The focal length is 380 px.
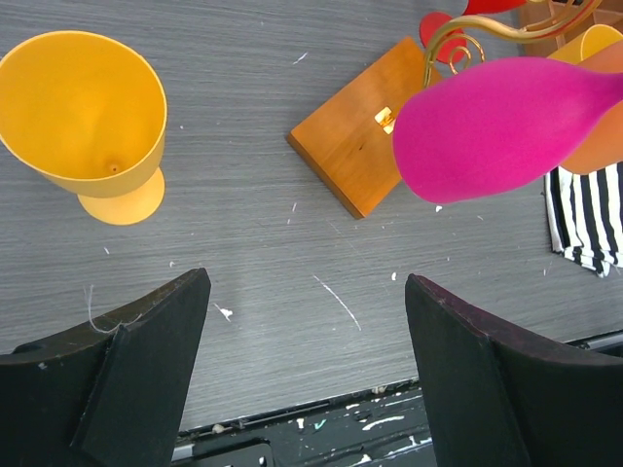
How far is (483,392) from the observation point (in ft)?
0.272

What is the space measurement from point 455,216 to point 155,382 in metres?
0.439

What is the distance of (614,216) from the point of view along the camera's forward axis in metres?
0.563

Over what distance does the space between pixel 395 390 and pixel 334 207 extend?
0.696 ft

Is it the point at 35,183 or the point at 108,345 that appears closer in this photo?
the point at 108,345

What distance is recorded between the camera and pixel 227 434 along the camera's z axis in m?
0.352

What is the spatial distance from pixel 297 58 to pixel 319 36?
45mm

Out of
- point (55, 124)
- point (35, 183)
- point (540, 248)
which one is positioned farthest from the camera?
point (540, 248)

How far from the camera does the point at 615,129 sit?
10.06 inches

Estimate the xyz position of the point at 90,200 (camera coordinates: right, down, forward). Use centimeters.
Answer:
(-19.8, -3.1, 33.8)

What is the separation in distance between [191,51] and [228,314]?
0.895 ft

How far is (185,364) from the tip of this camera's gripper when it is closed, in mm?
53

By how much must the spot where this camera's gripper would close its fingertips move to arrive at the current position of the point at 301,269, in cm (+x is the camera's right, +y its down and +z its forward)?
(-0.8, 1.9, 24.9)

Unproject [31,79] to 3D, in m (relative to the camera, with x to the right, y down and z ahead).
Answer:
(-0.155, -0.087, 0.209)

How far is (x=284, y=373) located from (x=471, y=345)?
1.040 feet

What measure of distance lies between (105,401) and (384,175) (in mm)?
384

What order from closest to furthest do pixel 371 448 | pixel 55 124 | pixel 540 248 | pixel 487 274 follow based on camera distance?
pixel 55 124 → pixel 371 448 → pixel 487 274 → pixel 540 248

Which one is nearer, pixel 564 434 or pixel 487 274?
pixel 564 434

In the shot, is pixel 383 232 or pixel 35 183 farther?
pixel 383 232

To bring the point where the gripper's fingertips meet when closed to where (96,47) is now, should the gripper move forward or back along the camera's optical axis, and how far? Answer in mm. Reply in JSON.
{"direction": "forward", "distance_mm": 62}

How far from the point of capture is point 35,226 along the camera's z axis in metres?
0.324

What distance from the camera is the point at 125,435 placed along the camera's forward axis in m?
0.084

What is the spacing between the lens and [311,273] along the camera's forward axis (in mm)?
401

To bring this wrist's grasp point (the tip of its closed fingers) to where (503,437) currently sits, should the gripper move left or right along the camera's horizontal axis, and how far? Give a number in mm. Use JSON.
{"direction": "right", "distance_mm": 40}

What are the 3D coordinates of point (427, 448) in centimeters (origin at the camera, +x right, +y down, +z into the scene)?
(12.8, 23.4, 41.5)

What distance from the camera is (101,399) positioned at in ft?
0.242

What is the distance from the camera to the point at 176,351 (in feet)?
0.375
